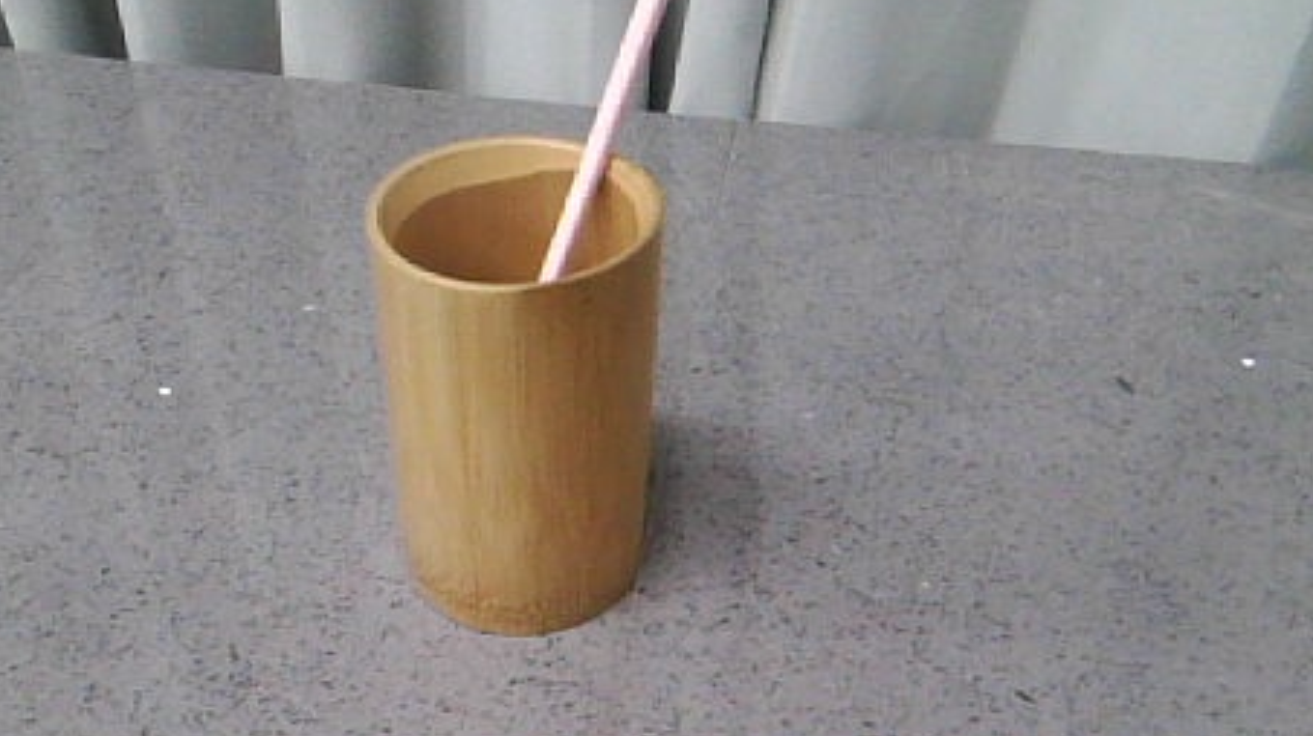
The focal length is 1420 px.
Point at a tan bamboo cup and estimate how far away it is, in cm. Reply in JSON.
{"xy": [520, 389], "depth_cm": 37.6}
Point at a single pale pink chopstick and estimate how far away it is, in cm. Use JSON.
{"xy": [630, 70], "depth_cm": 39.9}
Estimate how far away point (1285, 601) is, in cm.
46.3
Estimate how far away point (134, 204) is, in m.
0.637
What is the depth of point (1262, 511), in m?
0.495
